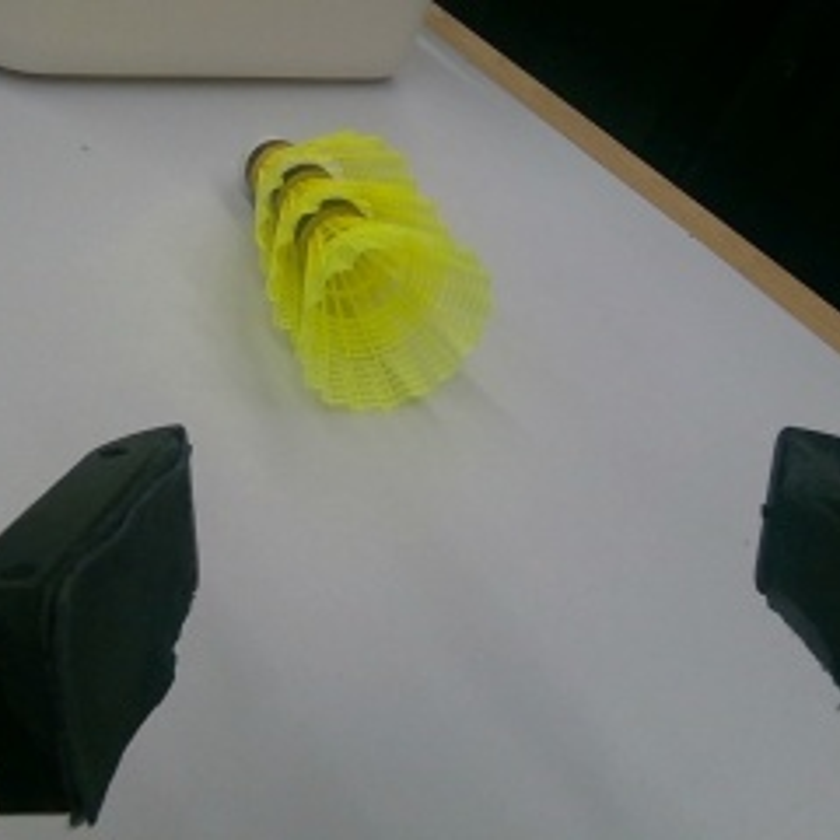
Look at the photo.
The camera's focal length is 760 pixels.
Q: teleop here, will the shuttlecock at pixel (x=372, y=278) fit between the pads at 5 inches open?
A. No
B. Yes
A: B
Q: Please estimate the real-world length of the shuttlecock at pixel (x=372, y=278), taking its longest visible dimension.
A. 3.9 inches
B. 13.7 inches
C. 9.0 inches
D. 6.0 inches
A: A
Q: Guess how far the shuttlecock at pixel (x=372, y=278) is from the lens.
A. 50.0 inches
B. 10.7 inches
C. 23.1 inches
A: B
